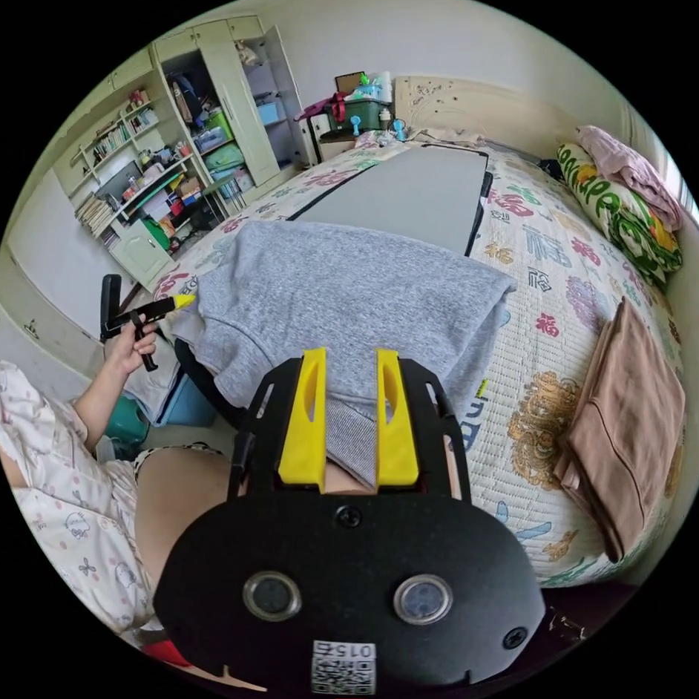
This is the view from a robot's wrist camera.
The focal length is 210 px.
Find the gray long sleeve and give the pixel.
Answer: column 344, row 291
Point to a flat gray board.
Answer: column 411, row 191
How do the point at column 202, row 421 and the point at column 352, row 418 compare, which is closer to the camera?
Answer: the point at column 352, row 418
